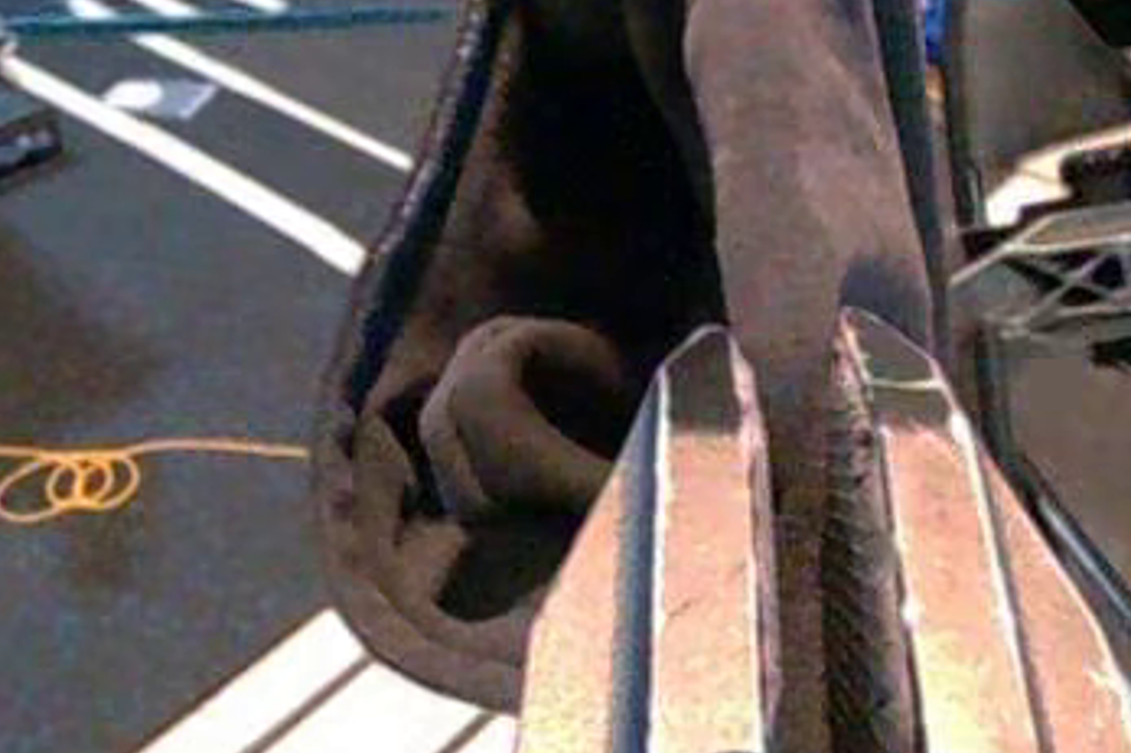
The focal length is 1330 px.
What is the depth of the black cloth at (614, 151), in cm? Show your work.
Physical span ≈ 5.4 cm
Endpoints: (439, 112), (939, 224)
Apparent span = √((939 - 439)² + (224 - 112)²) = 512 px
Depth = focal length · physical span / apparent span = 1330 · 5.4 / 512 = 14.0 cm
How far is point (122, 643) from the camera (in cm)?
105.8
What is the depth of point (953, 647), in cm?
6.7
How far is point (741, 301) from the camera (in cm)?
10.0
